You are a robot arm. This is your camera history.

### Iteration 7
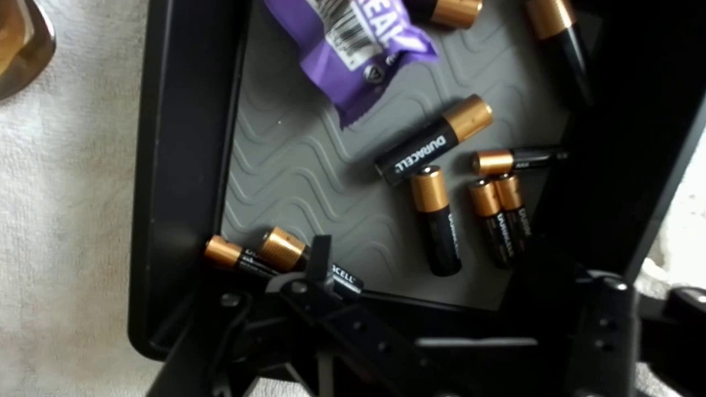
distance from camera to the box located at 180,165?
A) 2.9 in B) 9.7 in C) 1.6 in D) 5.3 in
D) 5.3 in
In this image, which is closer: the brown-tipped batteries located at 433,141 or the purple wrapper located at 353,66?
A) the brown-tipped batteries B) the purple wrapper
B) the purple wrapper

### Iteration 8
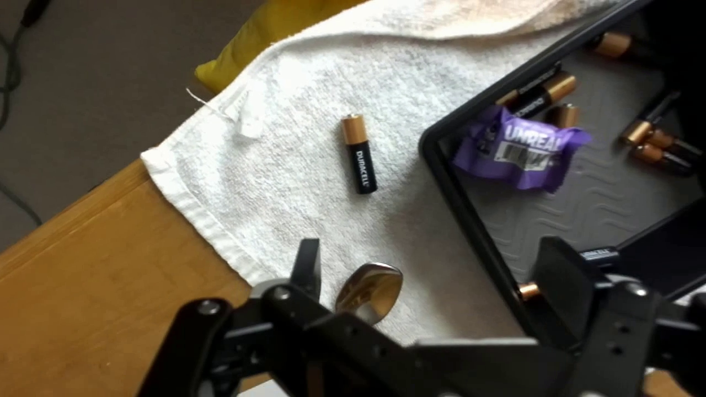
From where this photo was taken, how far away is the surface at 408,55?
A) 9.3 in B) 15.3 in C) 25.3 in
A) 9.3 in
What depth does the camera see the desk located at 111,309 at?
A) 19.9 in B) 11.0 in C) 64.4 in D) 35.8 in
B) 11.0 in
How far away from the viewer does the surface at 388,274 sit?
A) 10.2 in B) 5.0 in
A) 10.2 in
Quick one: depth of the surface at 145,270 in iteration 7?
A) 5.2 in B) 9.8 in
A) 5.2 in
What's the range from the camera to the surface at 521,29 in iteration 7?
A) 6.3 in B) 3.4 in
A) 6.3 in
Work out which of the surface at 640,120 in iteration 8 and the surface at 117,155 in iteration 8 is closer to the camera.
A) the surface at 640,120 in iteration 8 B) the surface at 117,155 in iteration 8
A) the surface at 640,120 in iteration 8
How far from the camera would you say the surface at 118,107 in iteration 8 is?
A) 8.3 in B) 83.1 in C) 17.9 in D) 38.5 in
D) 38.5 in
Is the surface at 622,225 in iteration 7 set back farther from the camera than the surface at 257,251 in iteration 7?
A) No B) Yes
A) No
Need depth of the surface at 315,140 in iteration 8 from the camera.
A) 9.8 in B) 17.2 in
A) 9.8 in
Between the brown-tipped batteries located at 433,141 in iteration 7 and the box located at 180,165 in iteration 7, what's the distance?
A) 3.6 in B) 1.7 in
A) 3.6 in
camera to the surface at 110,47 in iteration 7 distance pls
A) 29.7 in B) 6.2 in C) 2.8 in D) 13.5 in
B) 6.2 in
